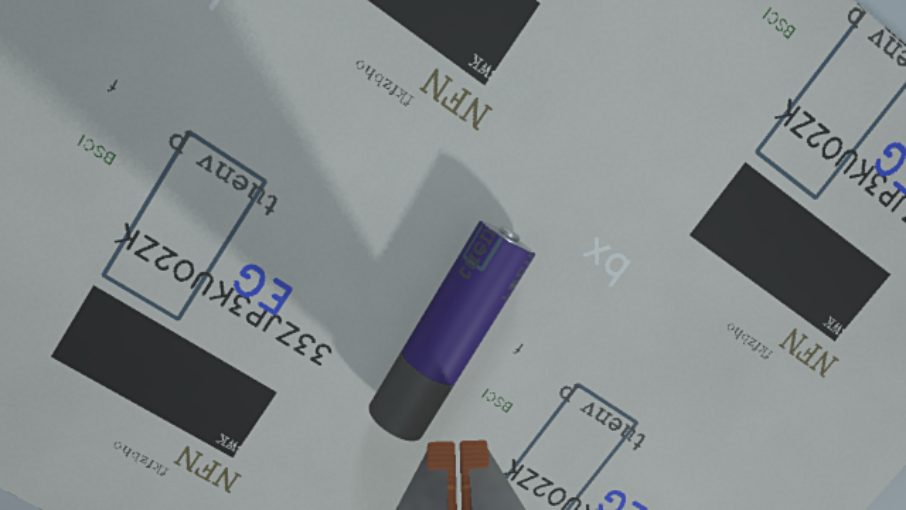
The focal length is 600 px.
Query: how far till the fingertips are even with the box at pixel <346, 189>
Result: 0.6 inches
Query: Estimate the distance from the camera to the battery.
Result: 5.0 inches
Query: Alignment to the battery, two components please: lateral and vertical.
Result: Left 0.1 inches, up 1.2 inches
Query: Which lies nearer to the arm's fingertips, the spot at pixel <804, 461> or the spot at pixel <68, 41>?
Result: The spot at pixel <804, 461>
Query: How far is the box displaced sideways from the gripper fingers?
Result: Left 1.0 inches
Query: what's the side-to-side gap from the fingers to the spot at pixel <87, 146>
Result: Left 3.1 inches
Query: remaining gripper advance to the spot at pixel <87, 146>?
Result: 0.5 inches
